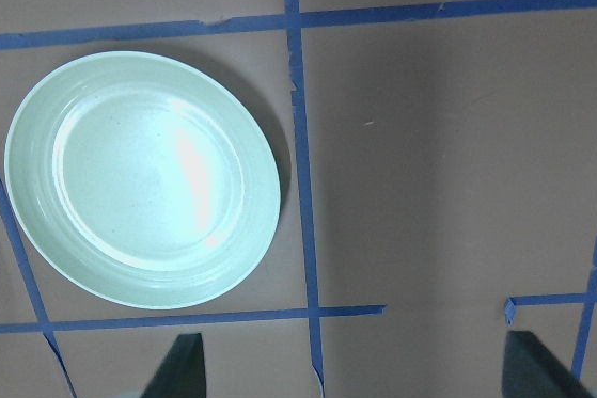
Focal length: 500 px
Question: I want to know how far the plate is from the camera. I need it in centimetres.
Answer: 37.5 centimetres.

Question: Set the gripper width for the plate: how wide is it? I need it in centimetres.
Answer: 19.6 centimetres.

